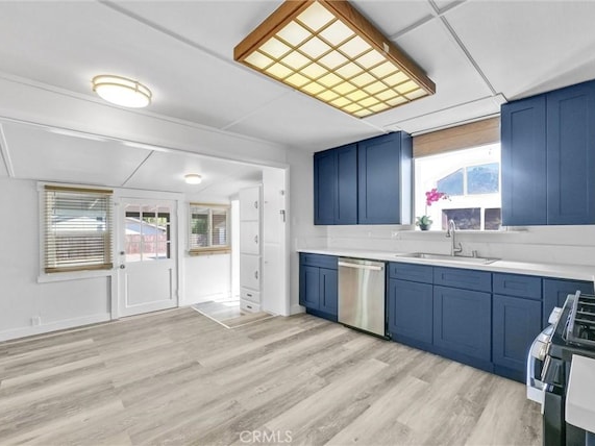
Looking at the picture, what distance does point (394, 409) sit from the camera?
193cm

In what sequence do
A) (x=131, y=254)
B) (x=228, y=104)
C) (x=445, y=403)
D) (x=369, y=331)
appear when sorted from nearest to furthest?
1. (x=445, y=403)
2. (x=228, y=104)
3. (x=369, y=331)
4. (x=131, y=254)

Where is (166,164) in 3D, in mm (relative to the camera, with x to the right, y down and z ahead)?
(-1665, -752, 3642)

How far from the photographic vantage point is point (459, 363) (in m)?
2.55

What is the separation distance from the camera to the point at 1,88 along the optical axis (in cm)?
206

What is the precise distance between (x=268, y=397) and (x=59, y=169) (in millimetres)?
3502

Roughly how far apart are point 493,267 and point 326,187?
2442 mm

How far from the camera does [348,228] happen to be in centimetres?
428

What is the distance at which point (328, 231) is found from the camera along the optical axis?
455 centimetres

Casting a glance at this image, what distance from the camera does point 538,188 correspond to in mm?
2334

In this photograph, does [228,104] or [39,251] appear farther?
[39,251]

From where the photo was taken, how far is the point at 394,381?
2.27m

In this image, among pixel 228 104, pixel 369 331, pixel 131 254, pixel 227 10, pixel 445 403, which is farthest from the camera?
pixel 131 254

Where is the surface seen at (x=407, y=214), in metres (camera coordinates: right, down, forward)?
(1.37, -0.11, 3.44)

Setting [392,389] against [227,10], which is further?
[392,389]

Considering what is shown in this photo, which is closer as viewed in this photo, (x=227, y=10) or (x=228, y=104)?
(x=227, y=10)

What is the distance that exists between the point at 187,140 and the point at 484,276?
3.12m

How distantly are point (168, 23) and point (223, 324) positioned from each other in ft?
10.7

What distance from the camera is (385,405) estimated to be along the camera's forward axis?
1972 mm

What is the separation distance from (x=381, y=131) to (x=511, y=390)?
2776mm

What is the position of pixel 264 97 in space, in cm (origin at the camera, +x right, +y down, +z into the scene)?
(-28, -108, 242)

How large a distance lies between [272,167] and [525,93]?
275cm

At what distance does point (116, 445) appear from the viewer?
169cm
